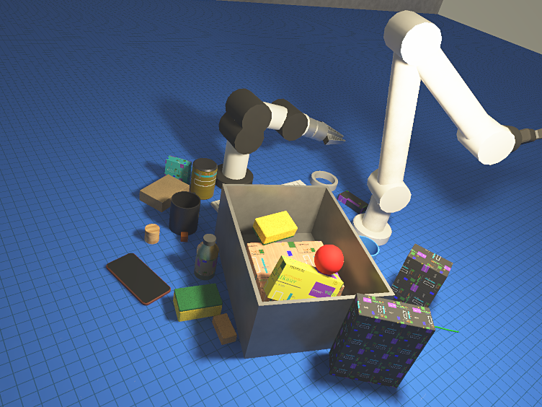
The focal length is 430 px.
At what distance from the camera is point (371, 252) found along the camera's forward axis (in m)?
1.169

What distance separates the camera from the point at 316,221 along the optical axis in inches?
49.43

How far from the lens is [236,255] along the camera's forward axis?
96.3 centimetres

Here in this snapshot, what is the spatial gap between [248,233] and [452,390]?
2.078 feet

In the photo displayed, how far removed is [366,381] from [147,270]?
1.840ft

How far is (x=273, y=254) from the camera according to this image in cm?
108.8

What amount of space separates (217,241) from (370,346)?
0.502 m

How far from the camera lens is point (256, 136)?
129.7 cm

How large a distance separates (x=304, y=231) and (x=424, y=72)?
54.1 centimetres

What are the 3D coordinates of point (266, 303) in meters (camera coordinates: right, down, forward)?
(-0.009, 0.189, 0.812)

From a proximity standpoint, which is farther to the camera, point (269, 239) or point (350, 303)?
point (269, 239)

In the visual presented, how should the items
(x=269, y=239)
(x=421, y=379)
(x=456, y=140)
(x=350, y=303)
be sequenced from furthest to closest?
(x=456, y=140), (x=269, y=239), (x=421, y=379), (x=350, y=303)

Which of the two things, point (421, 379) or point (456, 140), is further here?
point (456, 140)

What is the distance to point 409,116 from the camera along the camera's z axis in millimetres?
1075

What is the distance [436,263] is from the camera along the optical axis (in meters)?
1.024

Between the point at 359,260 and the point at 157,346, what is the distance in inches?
19.40

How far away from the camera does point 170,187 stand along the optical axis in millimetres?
1277

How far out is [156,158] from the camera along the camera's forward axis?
1454mm

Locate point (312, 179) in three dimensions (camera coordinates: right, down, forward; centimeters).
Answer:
(14.5, -8.4, 150.7)

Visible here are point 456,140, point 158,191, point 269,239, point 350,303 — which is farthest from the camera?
point 456,140

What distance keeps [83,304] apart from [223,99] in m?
1.251

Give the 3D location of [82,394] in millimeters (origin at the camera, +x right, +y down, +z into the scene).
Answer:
(-342, 346, 777)
